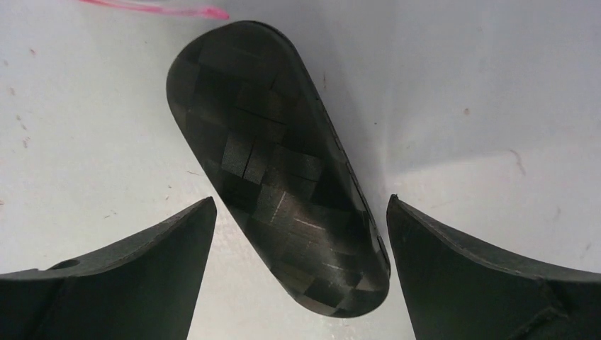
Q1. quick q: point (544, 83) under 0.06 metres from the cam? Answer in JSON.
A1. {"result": false}

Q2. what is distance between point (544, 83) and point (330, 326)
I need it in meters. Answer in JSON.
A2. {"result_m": 0.198}

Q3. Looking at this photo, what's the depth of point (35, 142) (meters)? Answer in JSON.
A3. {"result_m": 0.177}

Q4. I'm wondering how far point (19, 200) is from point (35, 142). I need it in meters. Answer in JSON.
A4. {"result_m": 0.052}

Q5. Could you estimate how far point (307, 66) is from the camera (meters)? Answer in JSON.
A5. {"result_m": 0.144}

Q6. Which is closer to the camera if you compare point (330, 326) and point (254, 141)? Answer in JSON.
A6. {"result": "point (254, 141)"}

